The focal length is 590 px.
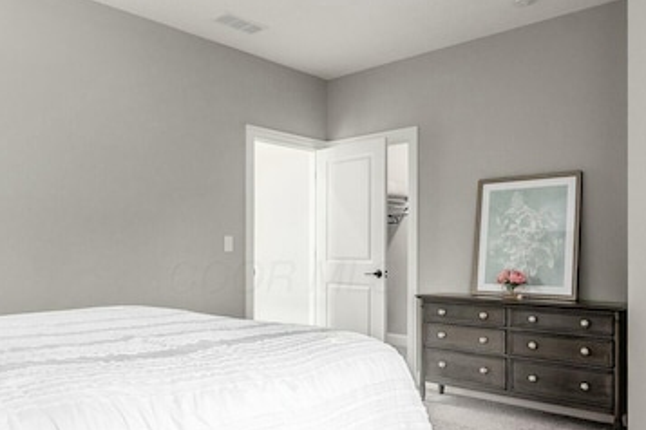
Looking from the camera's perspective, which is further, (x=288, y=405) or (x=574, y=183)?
(x=574, y=183)

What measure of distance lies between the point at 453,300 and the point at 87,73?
289cm

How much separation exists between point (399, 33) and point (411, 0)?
0.57 metres

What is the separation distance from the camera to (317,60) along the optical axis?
17.2ft

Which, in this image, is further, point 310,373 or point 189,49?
point 189,49

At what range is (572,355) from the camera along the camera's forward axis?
3613 mm

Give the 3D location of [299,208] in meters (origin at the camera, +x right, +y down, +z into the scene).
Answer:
(-0.24, -0.05, 5.83)

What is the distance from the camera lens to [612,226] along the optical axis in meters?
4.06

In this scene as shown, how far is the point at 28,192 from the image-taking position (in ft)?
11.4

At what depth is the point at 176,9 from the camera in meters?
4.11

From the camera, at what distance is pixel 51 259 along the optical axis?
3.54 meters

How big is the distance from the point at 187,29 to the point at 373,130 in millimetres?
1841

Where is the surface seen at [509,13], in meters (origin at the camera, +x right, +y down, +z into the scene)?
(1.28, -1.38, 4.37)

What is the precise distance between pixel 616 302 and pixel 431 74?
230 cm

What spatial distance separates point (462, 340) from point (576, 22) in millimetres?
2329

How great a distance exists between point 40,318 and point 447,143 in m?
3.54

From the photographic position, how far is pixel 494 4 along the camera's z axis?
13.8ft

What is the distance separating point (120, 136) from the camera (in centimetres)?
400

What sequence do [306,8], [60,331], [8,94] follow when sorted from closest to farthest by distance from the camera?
[60,331], [8,94], [306,8]

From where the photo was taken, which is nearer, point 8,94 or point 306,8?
point 8,94

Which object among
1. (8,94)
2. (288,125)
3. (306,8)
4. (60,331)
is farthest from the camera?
(288,125)

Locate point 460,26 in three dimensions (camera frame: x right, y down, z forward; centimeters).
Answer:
(99, -136, 457)

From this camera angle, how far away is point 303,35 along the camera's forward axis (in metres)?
4.63
